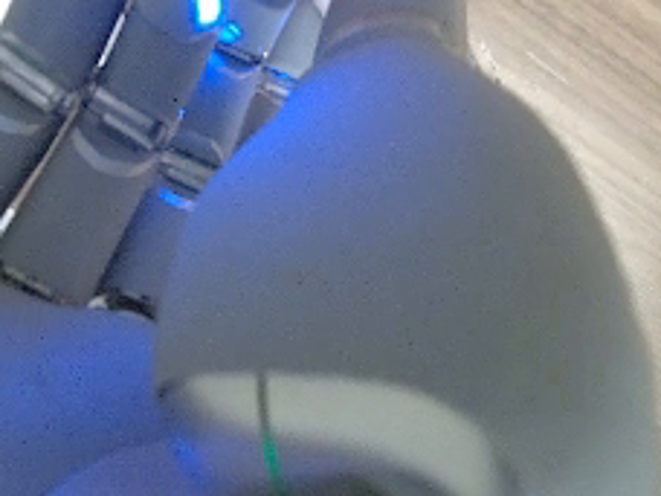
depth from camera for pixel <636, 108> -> 243 millimetres
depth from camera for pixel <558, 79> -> 246 millimetres
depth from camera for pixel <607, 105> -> 247 millimetres
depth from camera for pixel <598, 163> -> 270 millimetres
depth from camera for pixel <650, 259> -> 299 millimetres
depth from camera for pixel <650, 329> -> 333 millimetres
